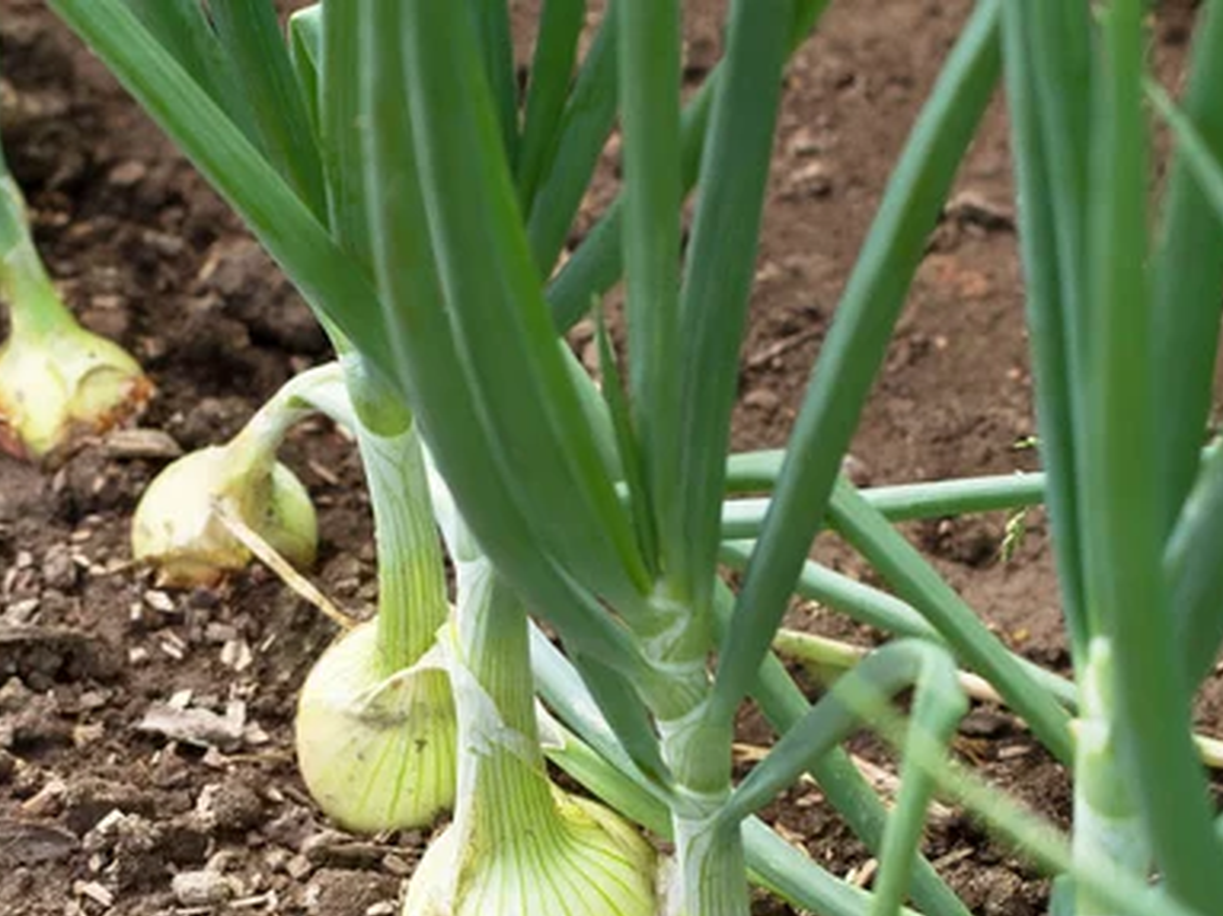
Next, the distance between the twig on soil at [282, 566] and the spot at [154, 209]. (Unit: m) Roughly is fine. 0.3 m
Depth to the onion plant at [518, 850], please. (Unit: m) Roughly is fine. 1.1 m
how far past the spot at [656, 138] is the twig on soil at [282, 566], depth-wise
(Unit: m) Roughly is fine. 0.4 m
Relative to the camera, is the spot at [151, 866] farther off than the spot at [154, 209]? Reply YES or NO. NO
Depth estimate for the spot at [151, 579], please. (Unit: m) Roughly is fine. 1.4 m
